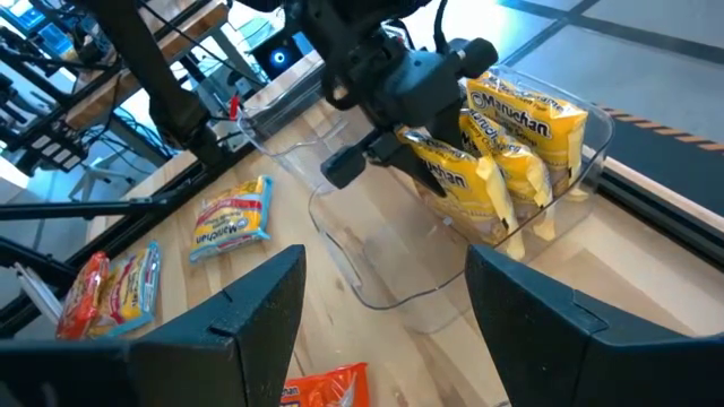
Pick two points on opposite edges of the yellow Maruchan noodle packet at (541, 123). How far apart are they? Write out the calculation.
True span ≈ 10.8 cm
Opposite edges: (500, 79), (581, 165)
Span in pixels = √((581 − 500)² + (165 − 79)²) = 118 px
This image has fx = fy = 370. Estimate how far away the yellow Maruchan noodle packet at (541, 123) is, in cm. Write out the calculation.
Distance = focal length × true span / span in pixels = 370 × 10.8 / 118 = 33.9 cm
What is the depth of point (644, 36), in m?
1.53
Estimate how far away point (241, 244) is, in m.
0.56
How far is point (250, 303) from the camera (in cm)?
6.9
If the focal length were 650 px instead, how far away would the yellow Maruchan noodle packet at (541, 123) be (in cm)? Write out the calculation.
Distance = focal length × true span / span in pixels = 650 × 10.8 / 118 = 59.5 cm
